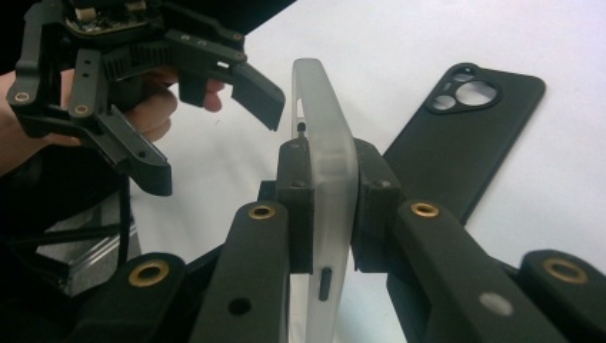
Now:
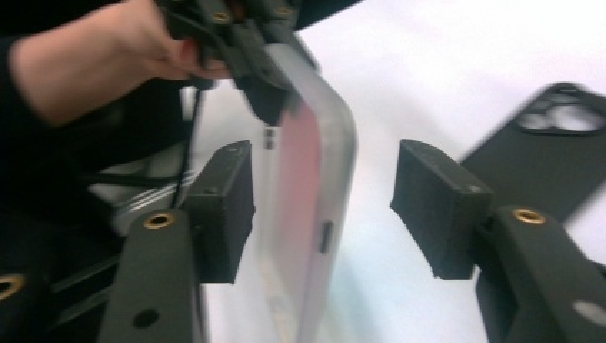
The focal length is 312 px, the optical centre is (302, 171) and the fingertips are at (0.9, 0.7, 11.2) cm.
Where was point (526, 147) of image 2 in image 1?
[439, 128]
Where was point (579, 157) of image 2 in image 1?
[483, 128]
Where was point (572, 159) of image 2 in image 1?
[478, 131]
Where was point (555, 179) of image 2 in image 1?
[467, 152]
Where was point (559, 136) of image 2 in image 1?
[464, 112]
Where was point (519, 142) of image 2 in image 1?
[432, 123]
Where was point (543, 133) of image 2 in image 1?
[451, 112]
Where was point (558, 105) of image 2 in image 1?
[459, 84]
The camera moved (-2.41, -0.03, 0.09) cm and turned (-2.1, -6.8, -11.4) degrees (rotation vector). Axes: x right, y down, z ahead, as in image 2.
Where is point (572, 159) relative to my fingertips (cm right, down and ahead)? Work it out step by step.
In image 1: (478, 131)
Lens distortion: small
Without the rotation = (478, 131) rotated by (2.1, 6.8, 11.4) degrees = (537, 158)
Shift in x = 537 − 572 = -35 px
Pixels from centre = 537 − 302 = 235 px
Depth = (focal length × move right − pixels from centre × move ahead) ÷ shift = (312 × (-2.41) − 235 × 0.09) ÷ (-35) = (-751.92 − 21.15) ÷ (-35) = -773.07 ÷ (-35) = 22.1 cm
Right of the camera ≈ 19.4 cm
Down from the camera ≈ -0.9 cm
Offset = (right, down, depth) − fingertips = (19.4, -0.9, 22.1) − (0.9, 0.7, 11.2) = (18.5, -1.6, 10.9) cm
Between the fingers? no
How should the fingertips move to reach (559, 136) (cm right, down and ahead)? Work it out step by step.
In image 1: (464, 112)
Lens distortion: small
Without the rotation = (464, 112) rotated by (2.1, 6.8, 11.4) degrees = (526, 135)
Shift in x = 526 − 559 = -33 px
Pixels from centre = 526 − 302 = 224 px
Depth = (focal length × move right − pixels from centre × move ahead) ÷ shift = (312 × (-2.41) − 224 × 0.09) ÷ (-33) = (-751.92 − 20.16) ÷ (-33) = -772.08 ÷ (-33) = 23.4 cm
Right of the camera ≈ 19.5 cm
Down from the camera ≈ -2.6 cm
Offset = (right, down, depth) − fingertips = (19.5, -2.6, 23.4) − (0.9, 0.7, 11.2) = (18.6, -3.3, 12.2) cm
Between the fingers? no
